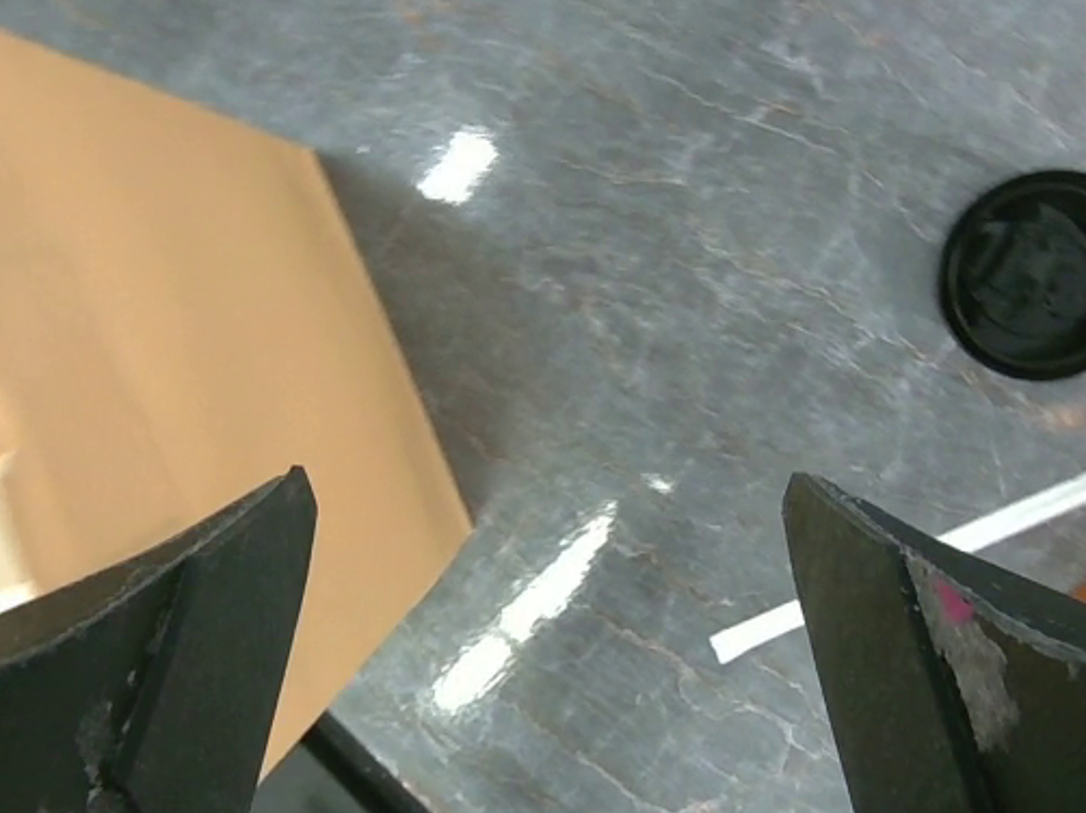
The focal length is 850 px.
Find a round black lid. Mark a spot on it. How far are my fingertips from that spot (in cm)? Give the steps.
Where the fingertips would meet: pixel (547, 498), depth ≈ 14.9 cm
Round black lid: pixel (1045, 282), depth ≈ 37.4 cm
Ahead = object depth - fingertip depth = 37.4 - 14.9 = 22.5 cm
Right of the fingertips ≈ 21.9 cm
Down from the fingertips ≈ -6.5 cm
Total distance = √(ahead² + right² + down²) = √(22.5² + 21.9² + (-6.5)²) = 32.1 cm
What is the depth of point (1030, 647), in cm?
7.5
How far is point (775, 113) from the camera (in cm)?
38.9
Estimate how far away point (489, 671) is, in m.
0.438
